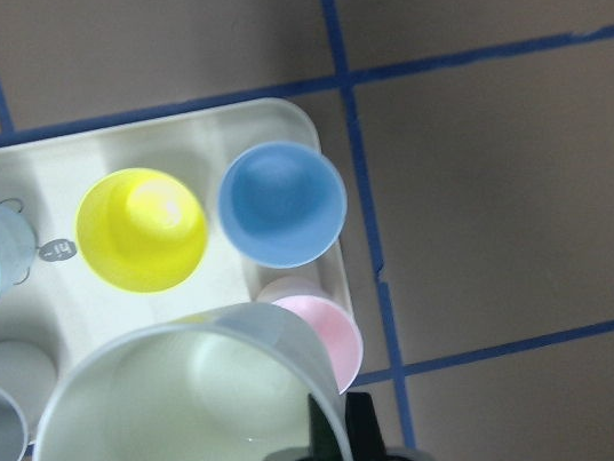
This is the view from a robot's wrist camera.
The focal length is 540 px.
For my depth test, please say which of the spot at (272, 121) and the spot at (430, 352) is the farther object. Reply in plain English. I think the spot at (430, 352).
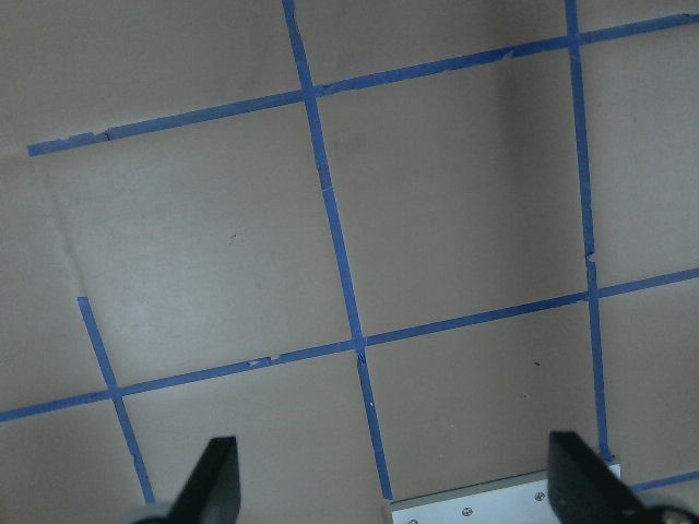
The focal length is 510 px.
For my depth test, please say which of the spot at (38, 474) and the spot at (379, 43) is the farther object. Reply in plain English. I think the spot at (38, 474).
